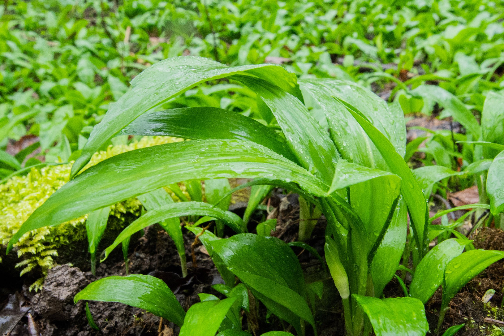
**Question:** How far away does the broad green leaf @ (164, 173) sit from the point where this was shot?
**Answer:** The depth is 26.9 cm.

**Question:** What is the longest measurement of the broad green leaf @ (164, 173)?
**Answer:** 16.3 cm end to end.

